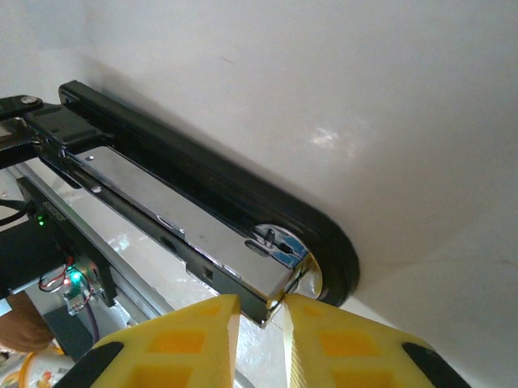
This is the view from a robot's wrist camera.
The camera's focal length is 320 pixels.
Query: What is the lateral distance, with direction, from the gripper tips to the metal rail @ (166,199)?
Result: Left 3.2 cm
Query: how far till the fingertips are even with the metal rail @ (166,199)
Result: 2.4 cm
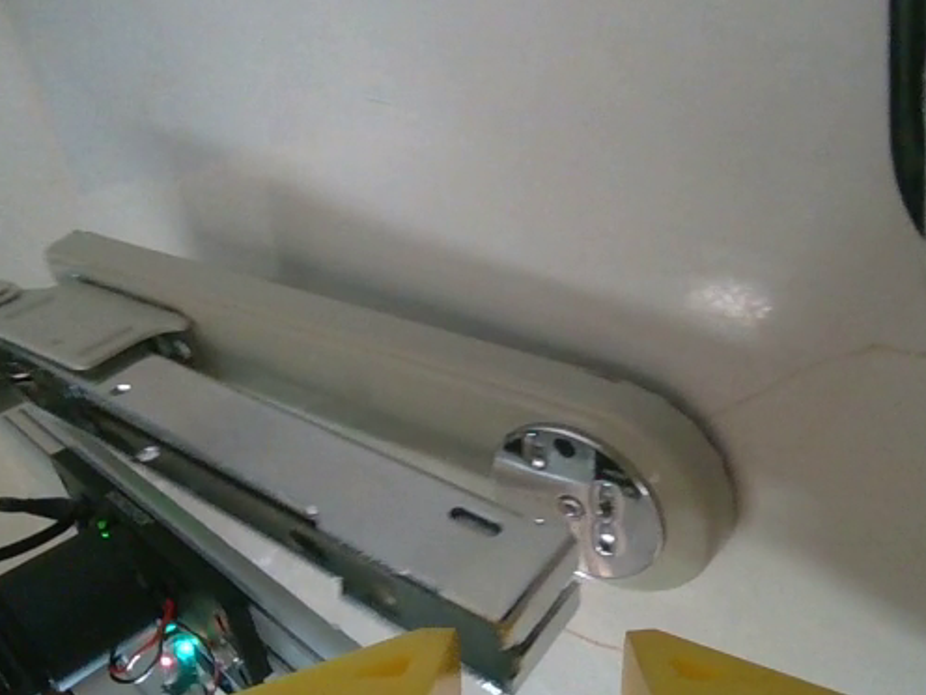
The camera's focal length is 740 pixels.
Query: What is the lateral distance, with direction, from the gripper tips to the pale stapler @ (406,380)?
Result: Left 2.1 cm
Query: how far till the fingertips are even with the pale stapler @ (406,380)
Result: 3.2 cm
